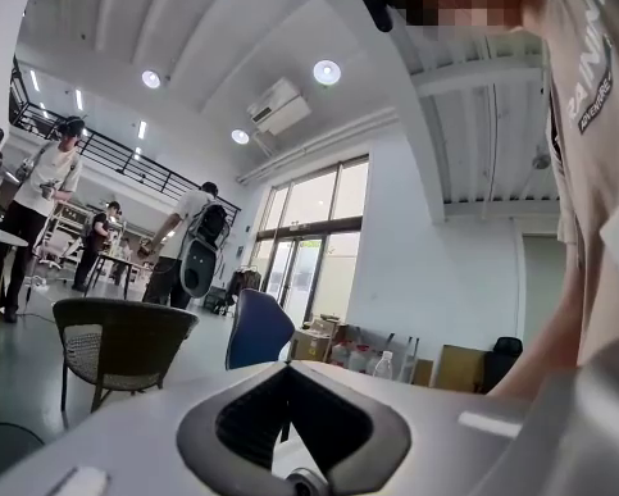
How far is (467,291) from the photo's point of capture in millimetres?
2116

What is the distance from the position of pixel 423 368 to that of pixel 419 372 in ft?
0.23

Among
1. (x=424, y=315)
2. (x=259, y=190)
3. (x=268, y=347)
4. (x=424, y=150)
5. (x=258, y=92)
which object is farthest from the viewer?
(x=259, y=190)

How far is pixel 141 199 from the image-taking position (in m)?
3.97

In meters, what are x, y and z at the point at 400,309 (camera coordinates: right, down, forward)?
(1.294, 0.840, 2.532)

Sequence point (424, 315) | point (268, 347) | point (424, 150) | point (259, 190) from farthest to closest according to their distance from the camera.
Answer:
point (259, 190), point (424, 315), point (424, 150), point (268, 347)

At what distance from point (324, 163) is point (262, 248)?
287.6 centimetres

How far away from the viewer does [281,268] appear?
4.72 m

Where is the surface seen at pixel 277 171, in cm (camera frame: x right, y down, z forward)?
(-95.0, -238.4, 575.1)

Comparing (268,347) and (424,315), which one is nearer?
(268,347)

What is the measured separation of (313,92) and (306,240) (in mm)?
3563

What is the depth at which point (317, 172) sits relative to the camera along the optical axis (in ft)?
17.07

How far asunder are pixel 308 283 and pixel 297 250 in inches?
36.87

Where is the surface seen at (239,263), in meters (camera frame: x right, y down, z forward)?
(-2.024, 0.425, 5.308)

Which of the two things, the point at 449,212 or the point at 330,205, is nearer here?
the point at 449,212

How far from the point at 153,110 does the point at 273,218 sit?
4967 mm

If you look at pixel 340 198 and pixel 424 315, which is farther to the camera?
pixel 340 198

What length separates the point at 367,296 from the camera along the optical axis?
2879 mm

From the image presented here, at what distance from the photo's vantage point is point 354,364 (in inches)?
80.26

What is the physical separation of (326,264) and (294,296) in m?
1.01

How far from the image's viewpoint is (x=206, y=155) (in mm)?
5360

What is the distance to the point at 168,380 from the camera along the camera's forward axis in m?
1.03

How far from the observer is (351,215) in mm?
4028
